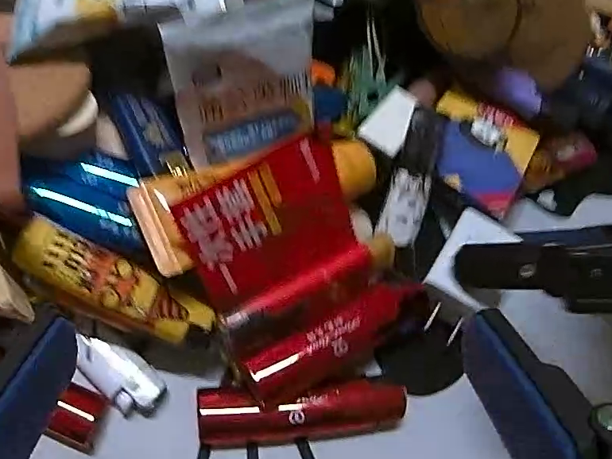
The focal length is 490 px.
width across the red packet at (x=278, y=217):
6.1 centimeters.
